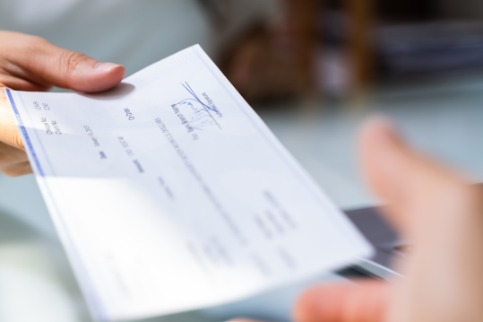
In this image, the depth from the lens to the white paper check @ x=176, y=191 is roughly 30.3 centimetres.
